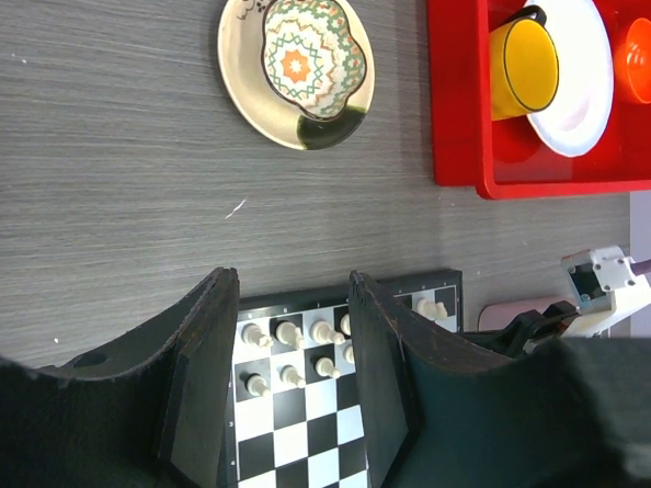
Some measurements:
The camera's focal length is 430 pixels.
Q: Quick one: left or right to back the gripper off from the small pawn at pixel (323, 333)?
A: left
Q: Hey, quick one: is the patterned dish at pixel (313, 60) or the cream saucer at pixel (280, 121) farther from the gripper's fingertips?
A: the patterned dish
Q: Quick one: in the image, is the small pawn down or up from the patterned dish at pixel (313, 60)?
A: down
